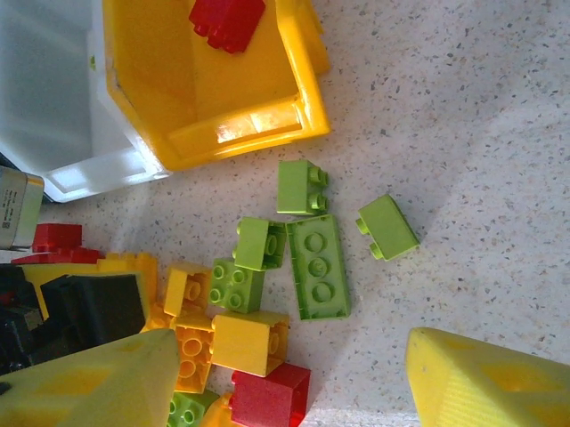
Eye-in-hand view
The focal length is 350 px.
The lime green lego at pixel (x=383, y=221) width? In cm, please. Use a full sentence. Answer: The width across the lime green lego at pixel (x=383, y=221) works out to 1.9 centimetres.
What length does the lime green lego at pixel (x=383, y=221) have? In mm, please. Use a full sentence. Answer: The real-world length of the lime green lego at pixel (x=383, y=221) comes to approximately 31 millimetres.
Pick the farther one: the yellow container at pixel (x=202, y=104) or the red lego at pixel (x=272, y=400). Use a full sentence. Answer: Ranking the yellow container at pixel (x=202, y=104) and the red lego at pixel (x=272, y=400) by depth, the farther comes out as the yellow container.
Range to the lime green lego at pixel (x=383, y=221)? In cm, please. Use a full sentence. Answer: The lime green lego at pixel (x=383, y=221) appears at a camera distance of 18.6 centimetres.
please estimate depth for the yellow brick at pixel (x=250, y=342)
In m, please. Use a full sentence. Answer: Measured from the camera, the yellow brick at pixel (x=250, y=342) is 0.212 metres away.
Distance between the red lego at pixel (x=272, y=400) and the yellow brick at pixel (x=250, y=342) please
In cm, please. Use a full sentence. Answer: The actual distance between the red lego at pixel (x=272, y=400) and the yellow brick at pixel (x=250, y=342) is close to 3.6 centimetres.
